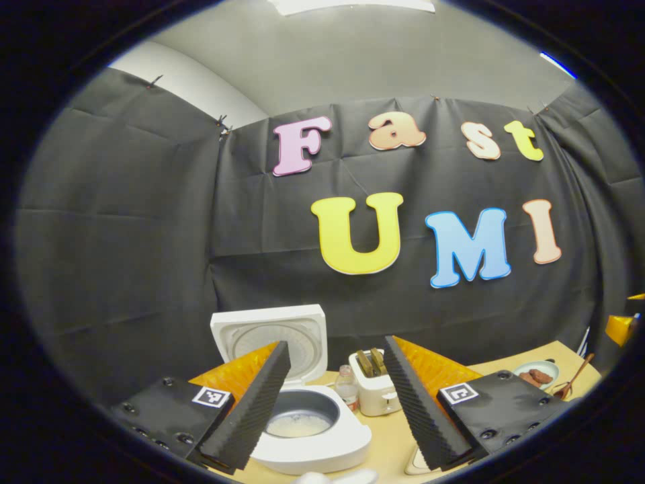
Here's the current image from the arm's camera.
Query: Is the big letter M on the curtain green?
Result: No, the letter M is blue.
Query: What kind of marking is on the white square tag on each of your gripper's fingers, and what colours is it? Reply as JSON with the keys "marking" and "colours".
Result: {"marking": "square fiducial marker", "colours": ["black", "white"]}
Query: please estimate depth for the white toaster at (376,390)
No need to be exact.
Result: ~16 inches
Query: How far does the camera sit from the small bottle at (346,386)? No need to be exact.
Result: ~18 inches
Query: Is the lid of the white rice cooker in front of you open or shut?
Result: Open
